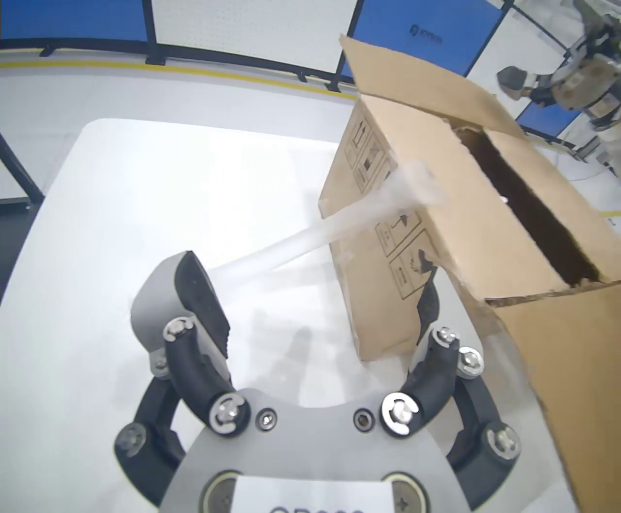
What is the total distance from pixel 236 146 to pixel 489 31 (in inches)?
117.83

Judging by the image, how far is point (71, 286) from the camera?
0.689 feet

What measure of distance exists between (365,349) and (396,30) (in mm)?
2637

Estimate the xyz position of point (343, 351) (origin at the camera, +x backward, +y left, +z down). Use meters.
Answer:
(-0.247, -0.030, 0.102)

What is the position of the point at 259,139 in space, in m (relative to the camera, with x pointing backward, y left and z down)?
(-0.416, 0.102, -0.214)

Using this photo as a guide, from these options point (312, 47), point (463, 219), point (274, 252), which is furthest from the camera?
point (312, 47)

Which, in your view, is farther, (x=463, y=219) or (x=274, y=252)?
(x=274, y=252)

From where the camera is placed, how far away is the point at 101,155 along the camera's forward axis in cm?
30.3

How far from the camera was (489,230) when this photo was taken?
164 mm

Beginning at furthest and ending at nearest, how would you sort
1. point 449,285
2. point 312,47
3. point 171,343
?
point 312,47 → point 449,285 → point 171,343

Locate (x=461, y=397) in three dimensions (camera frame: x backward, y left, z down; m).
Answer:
(-0.078, -0.051, 0.049)

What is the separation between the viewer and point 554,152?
3.06 m

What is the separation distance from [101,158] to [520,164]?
1.806ft

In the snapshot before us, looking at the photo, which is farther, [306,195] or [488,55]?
[488,55]

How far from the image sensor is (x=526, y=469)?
0.745ft

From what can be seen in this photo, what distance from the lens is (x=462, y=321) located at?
0.09 m

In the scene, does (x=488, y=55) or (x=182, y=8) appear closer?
(x=182, y=8)

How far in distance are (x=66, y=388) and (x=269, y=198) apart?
0.955 feet

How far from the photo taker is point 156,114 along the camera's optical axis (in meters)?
1.32

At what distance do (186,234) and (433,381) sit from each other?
11.37 inches

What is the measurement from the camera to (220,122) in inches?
56.63

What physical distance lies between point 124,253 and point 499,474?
0.32 meters

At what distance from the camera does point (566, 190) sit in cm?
27.4
